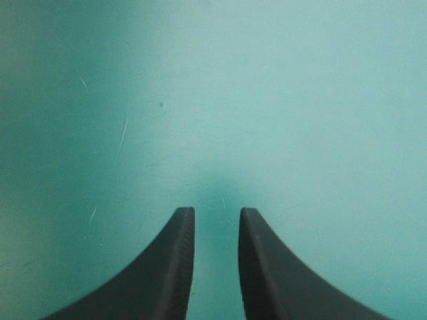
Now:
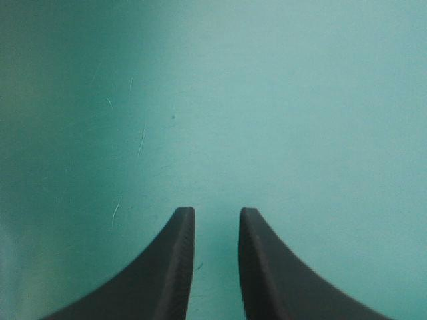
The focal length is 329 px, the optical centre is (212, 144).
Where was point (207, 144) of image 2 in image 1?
[201, 136]
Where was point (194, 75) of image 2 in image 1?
[186, 53]
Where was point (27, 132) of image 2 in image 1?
out of view
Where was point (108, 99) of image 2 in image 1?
[83, 81]
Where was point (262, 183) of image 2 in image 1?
[264, 183]
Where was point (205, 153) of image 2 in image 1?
[200, 147]
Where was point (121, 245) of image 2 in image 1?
[105, 251]
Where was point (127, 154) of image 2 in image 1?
[109, 147]
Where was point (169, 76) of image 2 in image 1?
[157, 53]
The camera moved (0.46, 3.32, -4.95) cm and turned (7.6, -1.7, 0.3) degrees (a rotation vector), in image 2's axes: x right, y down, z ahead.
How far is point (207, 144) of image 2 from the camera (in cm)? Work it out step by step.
In image 1: (201, 136)
Lens distortion: small
Without the rotation = (201, 136) rotated by (-7.6, 1.7, -0.3) degrees = (211, 180)
Shift in y = 180 - 144 = 36 px
Pixels from centre = 180 - 144 = 36 px
Depth = (focal length * move down - pixels from centre * move ahead) / shift = (329 * 3.32 - 36 * (-4.95)) / 36 = (1092.28 - (-178.2)) / 36 = 1270.48 / 36 = 35.3 cm
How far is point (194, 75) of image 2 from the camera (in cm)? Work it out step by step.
In image 1: (186, 53)
Lens distortion: small
Without the rotation = (186, 53) rotated by (-7.6, 1.7, -0.3) degrees = (196, 99)
Shift in y = 99 - 75 = 24 px
Pixels from centre = 99 - 144 = -45 px
Depth = (focal length * move down - pixels from centre * move ahead) / shift = (329 * 3.32 - (-45) * (-4.95)) / 24 = (1092.28 - 222.75) / 24 = 869.53 / 24 = 36.2 cm
